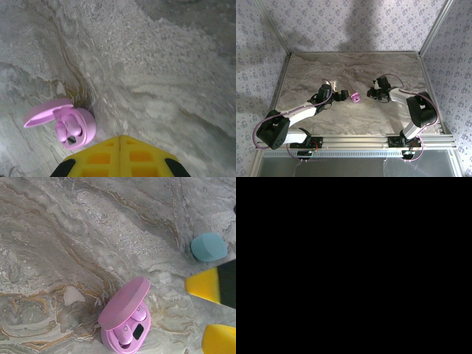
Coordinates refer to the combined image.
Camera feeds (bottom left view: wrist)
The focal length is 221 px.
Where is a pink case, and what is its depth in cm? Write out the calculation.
Position in the image: (117, 345)
Edges: (109, 349), (148, 281)
Size in pixels = sqrt((148 - 109)**2 + (349 - 281)**2) = 78 px
True size ~ 6.7 cm
Depth = focal length * true size / size in pixels = 221 * 6.7 / 78 = 19.0 cm
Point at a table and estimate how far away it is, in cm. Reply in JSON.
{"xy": [17, 233], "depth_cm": 20.3}
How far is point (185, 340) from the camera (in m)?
0.26
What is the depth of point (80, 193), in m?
0.26
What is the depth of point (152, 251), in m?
0.28
